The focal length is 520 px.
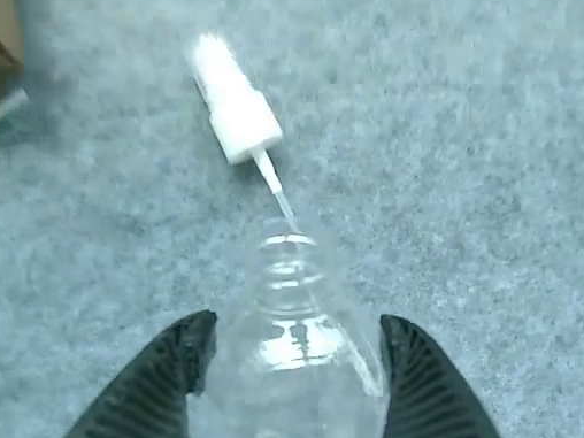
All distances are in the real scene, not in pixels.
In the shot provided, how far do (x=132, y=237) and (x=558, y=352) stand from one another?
0.618 feet

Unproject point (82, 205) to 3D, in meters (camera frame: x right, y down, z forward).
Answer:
(-0.079, -0.005, 0.199)

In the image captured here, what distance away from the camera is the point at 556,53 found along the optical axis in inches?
8.73

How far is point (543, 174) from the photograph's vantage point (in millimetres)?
223

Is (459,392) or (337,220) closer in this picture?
(459,392)

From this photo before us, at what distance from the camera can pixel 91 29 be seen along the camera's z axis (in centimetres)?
19.8

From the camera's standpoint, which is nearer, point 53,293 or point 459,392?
point 459,392

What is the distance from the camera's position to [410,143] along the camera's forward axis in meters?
0.215

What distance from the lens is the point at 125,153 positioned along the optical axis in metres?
0.201

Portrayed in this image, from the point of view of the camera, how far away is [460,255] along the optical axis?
0.219 m

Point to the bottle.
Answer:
[287,397]

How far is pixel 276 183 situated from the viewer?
194 mm

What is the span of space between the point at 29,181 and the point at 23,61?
0.043 metres

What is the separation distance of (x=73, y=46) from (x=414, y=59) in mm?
132

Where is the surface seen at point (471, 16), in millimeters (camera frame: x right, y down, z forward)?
(75, -84, 216)

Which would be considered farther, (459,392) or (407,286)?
(407,286)

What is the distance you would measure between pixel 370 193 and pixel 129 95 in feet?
0.333

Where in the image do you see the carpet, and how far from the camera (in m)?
[530, 128], 0.222 m

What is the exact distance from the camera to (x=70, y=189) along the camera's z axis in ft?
0.652
